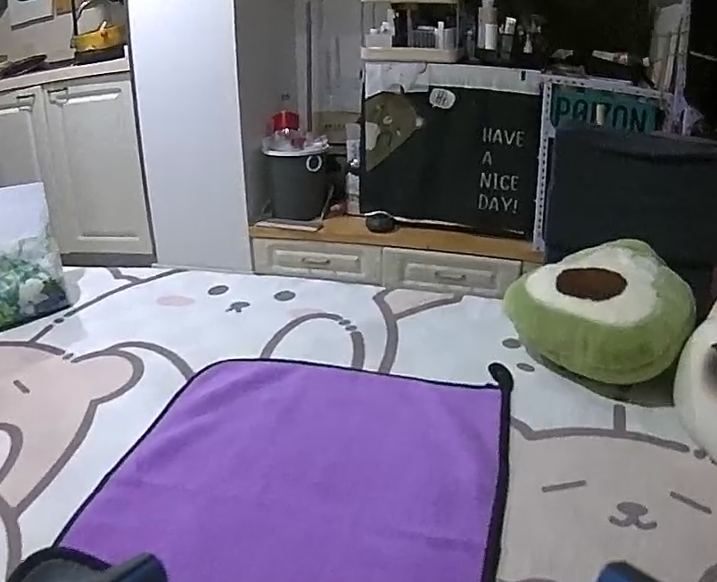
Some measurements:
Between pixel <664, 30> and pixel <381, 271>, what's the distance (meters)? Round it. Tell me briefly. Roughly 1.3 m in a straight line.
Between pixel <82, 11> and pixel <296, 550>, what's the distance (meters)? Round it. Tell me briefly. Roughly 2.8 m in a straight line.
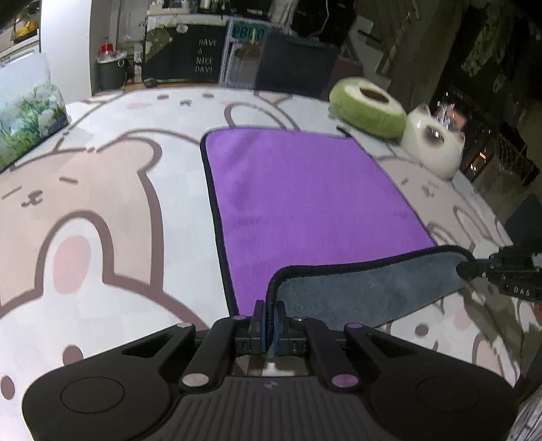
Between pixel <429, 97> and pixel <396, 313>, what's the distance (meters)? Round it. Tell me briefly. Roughly 3.1 m in a straight line.
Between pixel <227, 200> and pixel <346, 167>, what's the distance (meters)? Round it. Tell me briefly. Roughly 0.2 m in a straight line.
